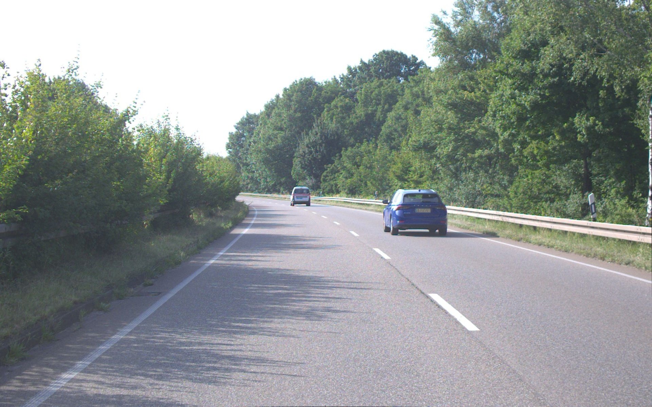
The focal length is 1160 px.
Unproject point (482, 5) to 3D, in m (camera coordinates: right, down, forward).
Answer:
(8.23, -9.98, 60.27)

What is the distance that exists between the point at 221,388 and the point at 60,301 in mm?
4624

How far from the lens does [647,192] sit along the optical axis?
3615 centimetres

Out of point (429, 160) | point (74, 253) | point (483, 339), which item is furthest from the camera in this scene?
point (429, 160)

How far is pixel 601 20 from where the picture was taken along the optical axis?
3597 centimetres

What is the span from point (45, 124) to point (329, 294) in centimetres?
465

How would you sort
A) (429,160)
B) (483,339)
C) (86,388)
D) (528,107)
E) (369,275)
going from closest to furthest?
(86,388) → (483,339) → (369,275) → (528,107) → (429,160)

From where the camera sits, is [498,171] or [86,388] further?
[498,171]

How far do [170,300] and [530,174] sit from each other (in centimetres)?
4008

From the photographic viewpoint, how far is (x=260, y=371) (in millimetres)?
9627

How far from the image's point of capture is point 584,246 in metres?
27.1

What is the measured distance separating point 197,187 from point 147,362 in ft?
68.4

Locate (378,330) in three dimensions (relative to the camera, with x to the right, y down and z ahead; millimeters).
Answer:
(579, 1388, 12388)

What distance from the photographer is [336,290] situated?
17.1 metres

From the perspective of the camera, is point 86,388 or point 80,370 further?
point 80,370

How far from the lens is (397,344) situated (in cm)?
1131

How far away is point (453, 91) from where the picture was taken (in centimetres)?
5791

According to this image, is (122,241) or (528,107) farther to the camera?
(528,107)

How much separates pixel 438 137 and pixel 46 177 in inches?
2084

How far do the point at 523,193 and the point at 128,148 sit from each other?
2983cm

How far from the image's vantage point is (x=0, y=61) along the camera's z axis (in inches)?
629

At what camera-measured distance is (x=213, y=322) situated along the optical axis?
42.7 ft

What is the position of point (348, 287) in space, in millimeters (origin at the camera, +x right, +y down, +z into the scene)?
(377, 1316, 17433)
